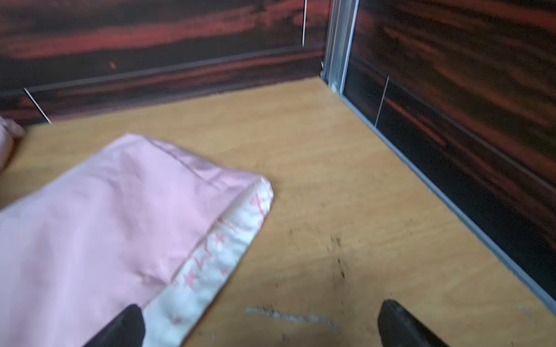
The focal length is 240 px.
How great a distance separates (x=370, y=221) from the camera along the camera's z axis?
229 mm

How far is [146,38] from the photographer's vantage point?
1.152ft

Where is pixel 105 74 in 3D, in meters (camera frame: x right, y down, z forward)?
(-0.275, -0.147, 0.362)

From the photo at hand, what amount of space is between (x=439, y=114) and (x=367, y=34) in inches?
6.73

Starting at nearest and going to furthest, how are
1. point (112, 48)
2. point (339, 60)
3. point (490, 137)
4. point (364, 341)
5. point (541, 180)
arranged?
1. point (364, 341)
2. point (541, 180)
3. point (490, 137)
4. point (112, 48)
5. point (339, 60)

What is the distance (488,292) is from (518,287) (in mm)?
23

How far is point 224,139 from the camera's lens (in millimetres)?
317

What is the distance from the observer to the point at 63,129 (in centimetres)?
33.6

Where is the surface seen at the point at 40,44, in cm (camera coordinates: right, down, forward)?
(-33.4, -17.0, 31.2)

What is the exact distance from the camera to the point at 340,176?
269 mm

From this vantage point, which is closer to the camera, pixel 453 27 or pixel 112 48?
pixel 453 27

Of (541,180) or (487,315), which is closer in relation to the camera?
(487,315)

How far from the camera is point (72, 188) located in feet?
0.678

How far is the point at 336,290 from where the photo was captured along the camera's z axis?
0.185 m

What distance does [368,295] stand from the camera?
184 millimetres

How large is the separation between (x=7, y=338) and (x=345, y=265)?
23.2 cm

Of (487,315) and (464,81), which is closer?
(487,315)

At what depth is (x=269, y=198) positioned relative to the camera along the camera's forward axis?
22.9cm

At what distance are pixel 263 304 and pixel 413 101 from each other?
298 millimetres

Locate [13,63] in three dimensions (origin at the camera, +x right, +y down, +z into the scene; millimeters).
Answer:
(-378, -148, 314)

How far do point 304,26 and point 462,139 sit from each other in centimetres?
29.1

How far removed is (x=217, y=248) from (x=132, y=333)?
0.350ft

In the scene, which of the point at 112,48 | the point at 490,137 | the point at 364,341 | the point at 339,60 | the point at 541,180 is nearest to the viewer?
the point at 364,341
